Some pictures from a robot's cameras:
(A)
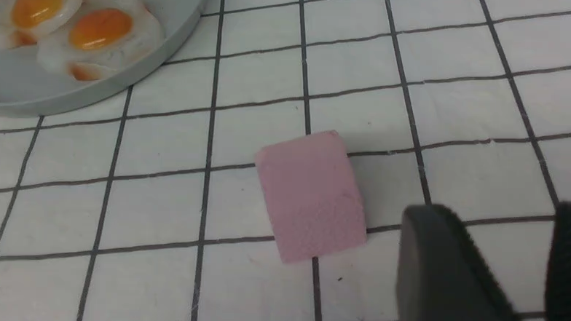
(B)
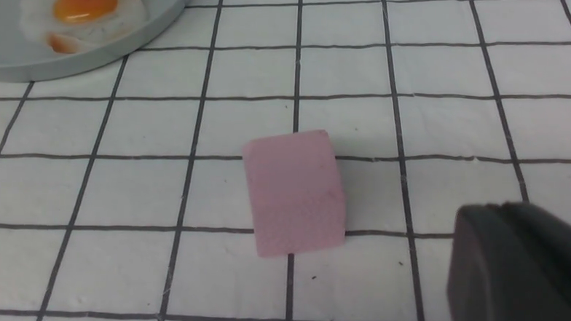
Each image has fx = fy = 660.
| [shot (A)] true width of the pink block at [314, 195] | 35 millimetres. |
